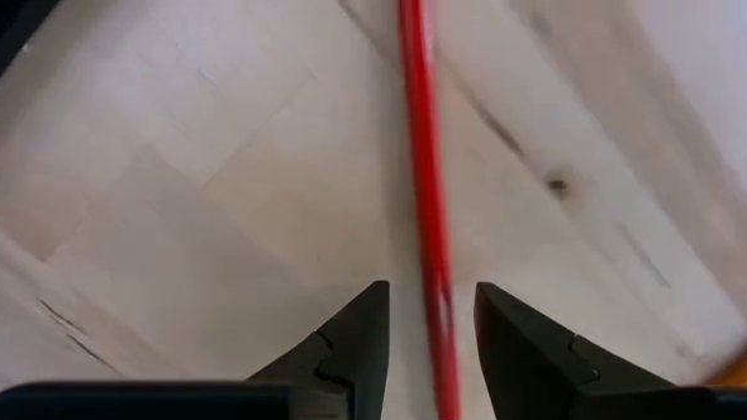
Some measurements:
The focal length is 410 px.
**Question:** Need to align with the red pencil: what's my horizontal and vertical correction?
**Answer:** The move is 0.3 inches to the left and 2.7 inches up.

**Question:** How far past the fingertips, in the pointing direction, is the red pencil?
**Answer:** Approximately 0.4 inches.

